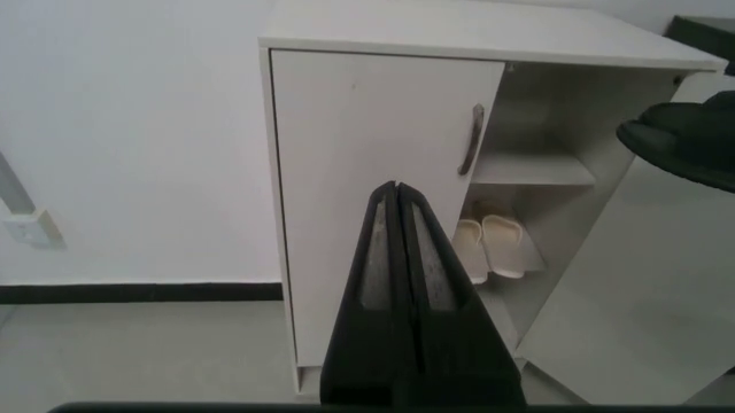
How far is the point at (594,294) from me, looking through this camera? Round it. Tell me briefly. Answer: About 22 inches from the camera.
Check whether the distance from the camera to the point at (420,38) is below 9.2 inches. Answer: Nope.
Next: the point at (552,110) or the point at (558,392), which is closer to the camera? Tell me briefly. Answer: The point at (552,110), I think.
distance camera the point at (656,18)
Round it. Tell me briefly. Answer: I'd say 23 inches.
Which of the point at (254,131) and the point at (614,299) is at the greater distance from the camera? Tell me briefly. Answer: The point at (254,131), by depth.
